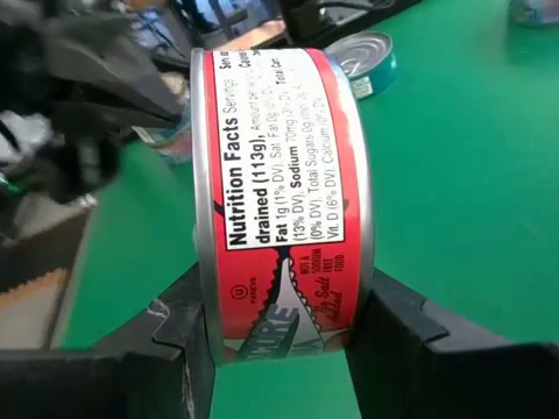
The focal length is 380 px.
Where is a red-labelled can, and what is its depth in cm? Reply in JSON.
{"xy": [285, 231], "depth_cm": 7.2}
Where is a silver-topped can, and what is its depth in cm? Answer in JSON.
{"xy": [360, 51], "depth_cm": 41.4}
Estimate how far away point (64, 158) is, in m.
0.262
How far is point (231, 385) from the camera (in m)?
0.271
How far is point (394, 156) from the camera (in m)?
0.340
